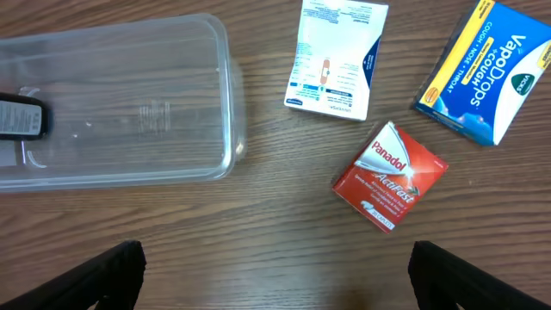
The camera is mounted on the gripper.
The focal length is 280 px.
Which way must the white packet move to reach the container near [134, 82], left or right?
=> Left
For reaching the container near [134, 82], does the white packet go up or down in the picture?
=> Down
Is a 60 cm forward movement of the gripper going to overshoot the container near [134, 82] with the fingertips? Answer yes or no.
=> Yes
